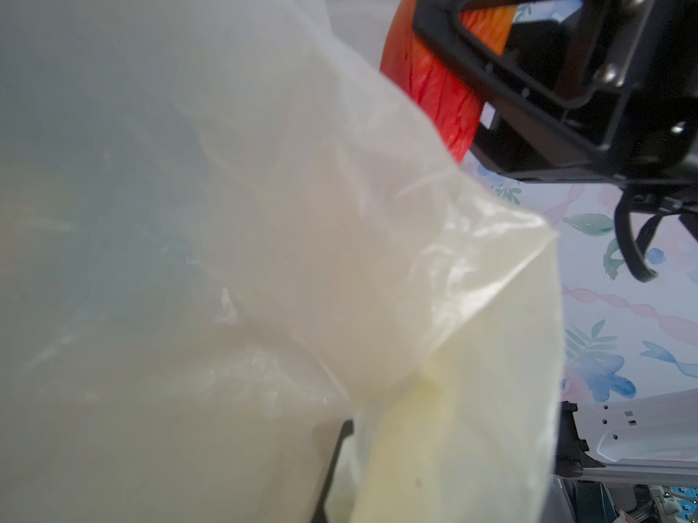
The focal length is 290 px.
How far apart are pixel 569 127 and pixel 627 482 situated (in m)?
0.875

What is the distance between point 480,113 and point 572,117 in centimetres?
3.1

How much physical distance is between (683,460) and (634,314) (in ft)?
0.952

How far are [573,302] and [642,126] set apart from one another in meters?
0.713

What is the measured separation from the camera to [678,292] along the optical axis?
54.6cm

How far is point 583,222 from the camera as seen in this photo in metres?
0.629

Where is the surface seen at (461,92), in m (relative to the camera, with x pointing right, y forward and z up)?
(0.041, 0.105, 0.057)

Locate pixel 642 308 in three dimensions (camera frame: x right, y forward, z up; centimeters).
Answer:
(61.6, 58.1, -9.1)

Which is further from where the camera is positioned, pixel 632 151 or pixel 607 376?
pixel 607 376

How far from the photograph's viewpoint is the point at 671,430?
1.019ft

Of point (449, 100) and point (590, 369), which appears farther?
point (590, 369)

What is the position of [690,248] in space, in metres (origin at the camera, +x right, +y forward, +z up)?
(0.655, 0.530, 0.024)

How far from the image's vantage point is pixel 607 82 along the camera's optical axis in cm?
9.2

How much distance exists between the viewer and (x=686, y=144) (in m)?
0.088

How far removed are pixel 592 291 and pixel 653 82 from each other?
71.2cm

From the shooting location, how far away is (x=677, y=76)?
0.293 feet

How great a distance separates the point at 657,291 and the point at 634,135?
71.4cm

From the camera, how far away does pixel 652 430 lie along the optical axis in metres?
0.322

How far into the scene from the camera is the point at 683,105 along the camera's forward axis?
89 mm

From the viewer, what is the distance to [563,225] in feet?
2.144
